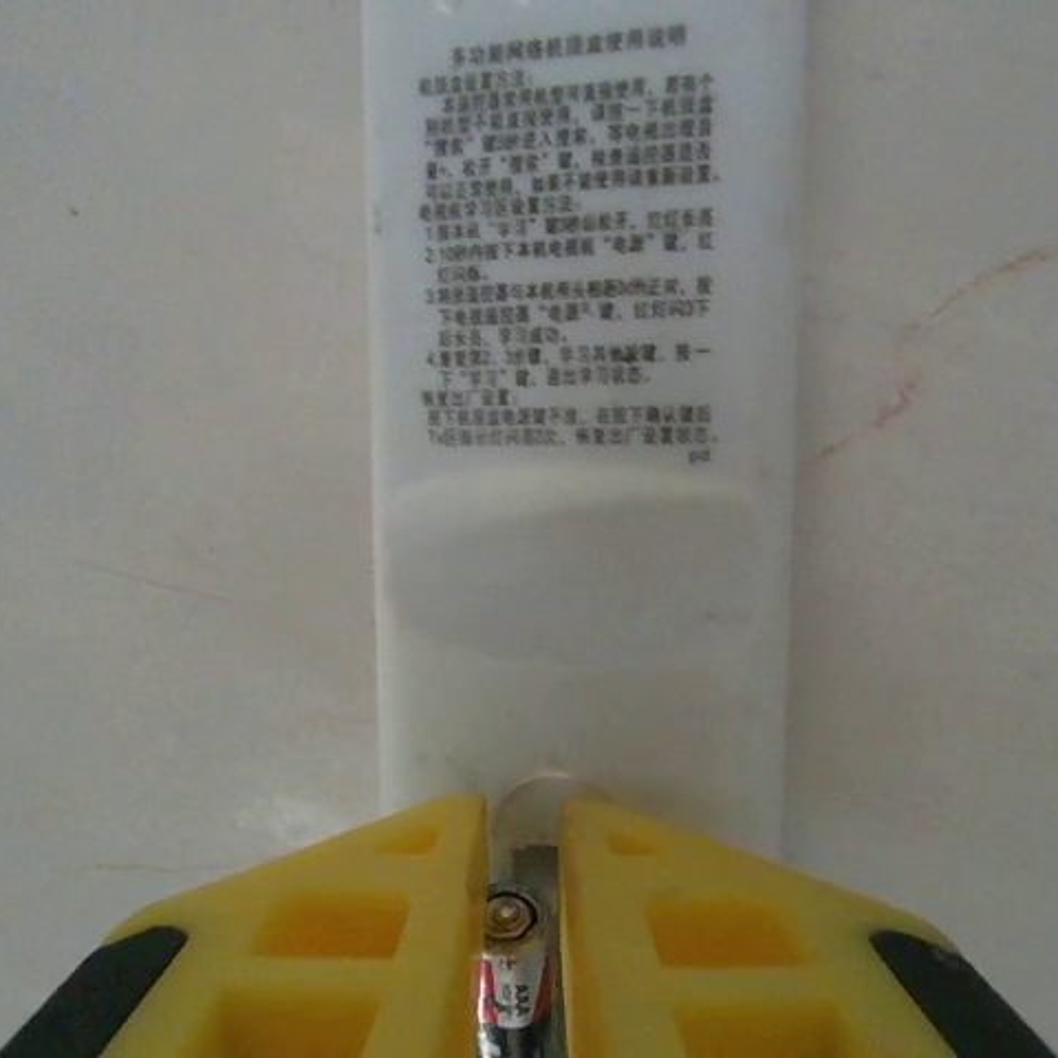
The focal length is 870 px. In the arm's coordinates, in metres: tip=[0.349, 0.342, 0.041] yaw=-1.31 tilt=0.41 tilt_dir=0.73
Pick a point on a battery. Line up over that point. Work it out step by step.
Battery: at (519, 948)
Spot straight below the gripper: (530, 824)
Error right in the picture ≈ 0.000 m
Error up in the picture ≈ -0.012 m
Picture right, in the arm's axes = (cos(yaw), sin(yaw)) = (cos(-1.31), sin(-1.31)) = (0.258, -0.966)
Picture up, in the arm's axes = (-sin(yaw), cos(yaw)) = (0.966, 0.258)
Move = error right × picture right + error up × picture up = 0.000 × (0.258, -0.966) + (-0.012) × (0.966, 0.258) = (-0.012, -0.003) m
Target = tip + move = (0.349, 0.342) + (-0.012, -0.003) = (0.337, 0.339) m
Length of the move = √((-0.012)² + (-0.003)²) = 0.012 m
Lined up to begin with (within 0.02 m)? 0.012 < 0.02, so yes
